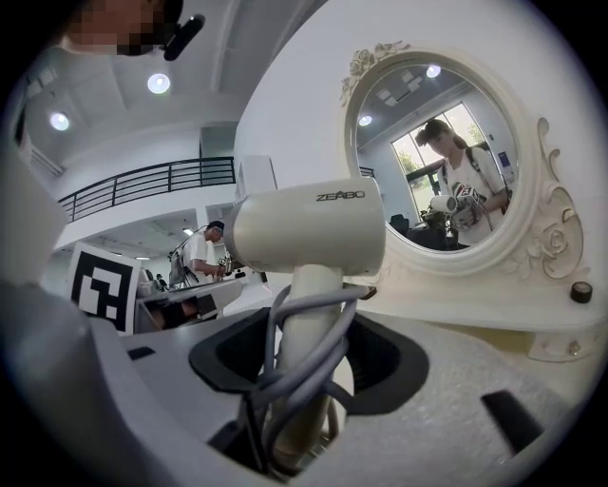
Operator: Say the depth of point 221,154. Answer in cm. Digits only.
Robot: 306.2
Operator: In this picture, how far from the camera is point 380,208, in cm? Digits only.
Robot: 7.9
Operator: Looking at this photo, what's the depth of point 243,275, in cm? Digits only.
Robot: 206.7
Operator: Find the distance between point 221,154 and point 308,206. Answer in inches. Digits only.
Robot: 167.5
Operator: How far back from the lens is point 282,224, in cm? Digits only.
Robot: 9.4
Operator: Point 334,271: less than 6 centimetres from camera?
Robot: No.
